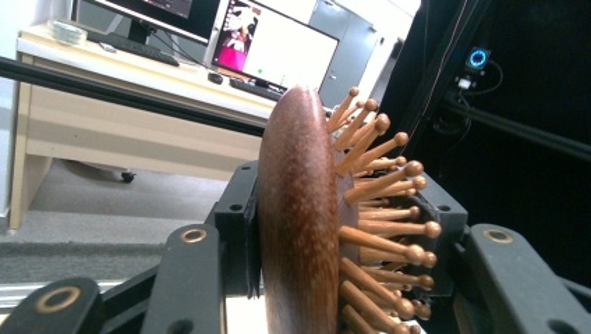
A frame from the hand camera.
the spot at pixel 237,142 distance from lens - 1.366 metres.
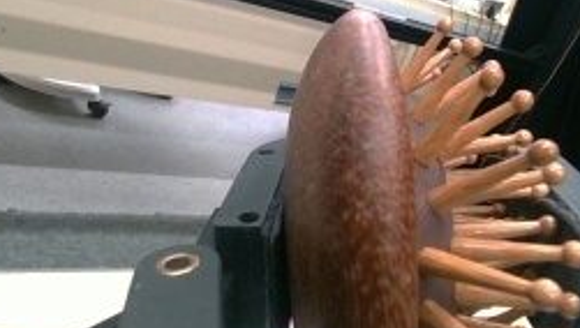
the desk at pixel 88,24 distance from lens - 1.178 metres.
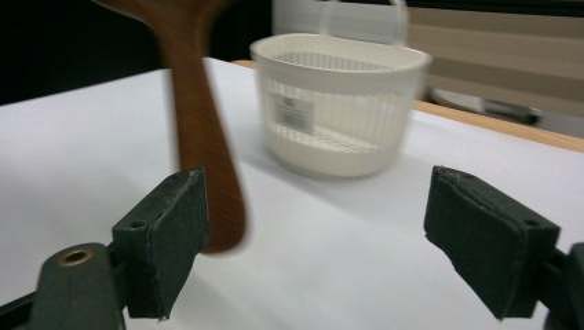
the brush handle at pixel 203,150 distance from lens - 0.139 metres.
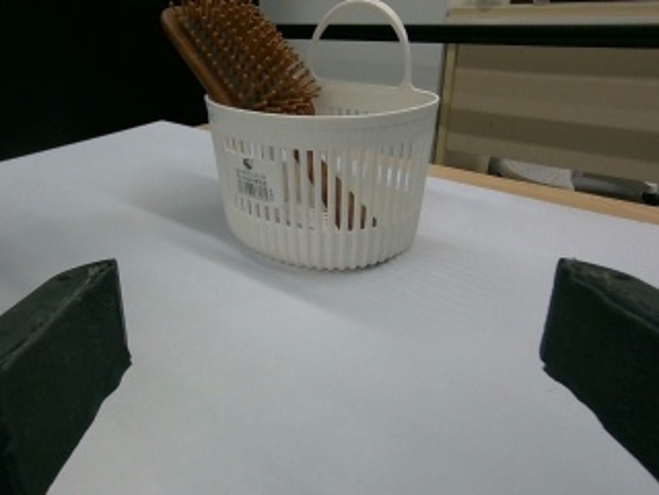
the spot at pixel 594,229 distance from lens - 0.350 metres.
